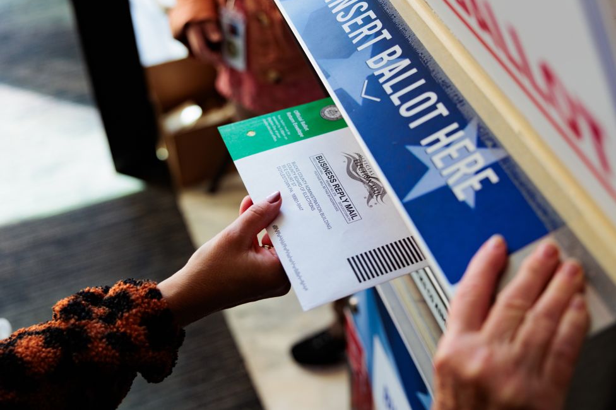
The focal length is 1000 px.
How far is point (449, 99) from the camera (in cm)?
85.9
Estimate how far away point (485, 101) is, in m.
0.846
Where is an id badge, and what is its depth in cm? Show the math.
Position in the image: (233, 38)
Endpoints: (230, 8), (236, 69)
Apparent size = √((236 − 230)² + (69 − 8)²) = 61 px
True size ≈ 8.6 cm
Depth = focal length × true size ÷ apparent size = 1000 × 8.6 ÷ 61 = 141.0 cm
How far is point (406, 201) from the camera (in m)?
0.820
